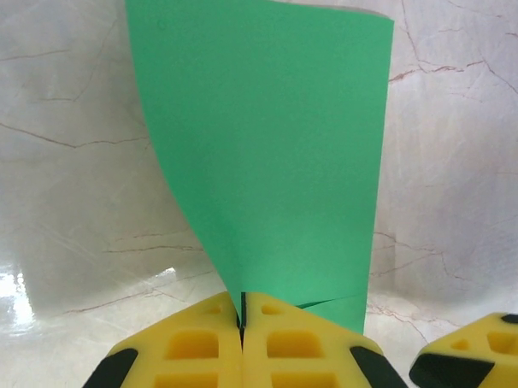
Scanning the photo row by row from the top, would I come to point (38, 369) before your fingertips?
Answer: no
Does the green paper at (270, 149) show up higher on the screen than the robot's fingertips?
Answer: yes
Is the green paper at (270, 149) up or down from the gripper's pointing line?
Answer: up
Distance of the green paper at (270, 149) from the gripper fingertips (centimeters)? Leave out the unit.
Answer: 5.0
